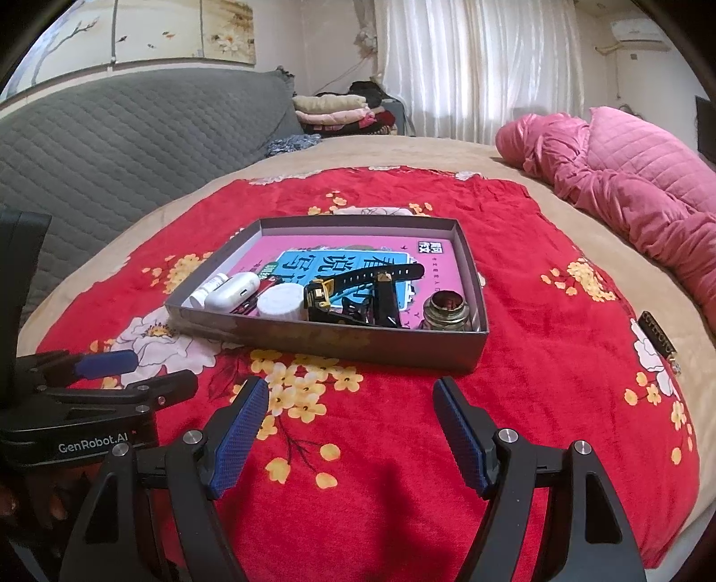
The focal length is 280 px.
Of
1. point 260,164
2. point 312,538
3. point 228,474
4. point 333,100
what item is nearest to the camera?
point 228,474

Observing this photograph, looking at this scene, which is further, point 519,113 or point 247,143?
point 519,113

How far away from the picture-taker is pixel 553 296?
0.823 ft

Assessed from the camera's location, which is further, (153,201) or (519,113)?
(519,113)

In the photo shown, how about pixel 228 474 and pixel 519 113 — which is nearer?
pixel 228 474

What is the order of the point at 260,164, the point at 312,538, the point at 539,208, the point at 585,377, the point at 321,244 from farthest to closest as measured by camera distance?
the point at 260,164, the point at 539,208, the point at 321,244, the point at 585,377, the point at 312,538

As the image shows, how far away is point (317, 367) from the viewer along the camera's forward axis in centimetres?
21.5

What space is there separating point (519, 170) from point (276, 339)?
104.6 centimetres

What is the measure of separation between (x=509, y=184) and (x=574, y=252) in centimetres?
29.6

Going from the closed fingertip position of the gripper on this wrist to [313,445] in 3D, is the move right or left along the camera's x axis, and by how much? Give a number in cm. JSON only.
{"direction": "left", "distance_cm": 2.6}

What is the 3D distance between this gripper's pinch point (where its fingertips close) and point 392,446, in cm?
6.4

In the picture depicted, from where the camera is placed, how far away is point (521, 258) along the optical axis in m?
0.322

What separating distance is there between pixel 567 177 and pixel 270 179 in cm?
84.5

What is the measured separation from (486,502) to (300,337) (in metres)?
0.177

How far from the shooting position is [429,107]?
2103 mm

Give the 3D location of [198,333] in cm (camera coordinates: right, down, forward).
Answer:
(-15.6, 2.7, 24.8)

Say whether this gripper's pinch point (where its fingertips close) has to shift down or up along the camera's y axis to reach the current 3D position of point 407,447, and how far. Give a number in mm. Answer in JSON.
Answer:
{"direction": "down", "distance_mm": 52}

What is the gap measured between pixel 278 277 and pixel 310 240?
0.116 m

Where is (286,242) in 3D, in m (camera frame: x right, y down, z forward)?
(-0.097, -0.093, 0.387)

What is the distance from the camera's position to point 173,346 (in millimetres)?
236

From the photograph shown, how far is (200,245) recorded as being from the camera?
40.4 centimetres

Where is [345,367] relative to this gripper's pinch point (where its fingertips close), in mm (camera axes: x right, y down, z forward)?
(-7, 11, 84)

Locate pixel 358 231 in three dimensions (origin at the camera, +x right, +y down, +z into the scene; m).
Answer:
(0.008, -0.108, 0.383)

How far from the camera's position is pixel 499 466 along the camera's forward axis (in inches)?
2.46

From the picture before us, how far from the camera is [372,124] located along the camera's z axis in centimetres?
164.3

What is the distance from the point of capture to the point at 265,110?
1.209 meters

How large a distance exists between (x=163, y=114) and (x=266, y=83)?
0.893m
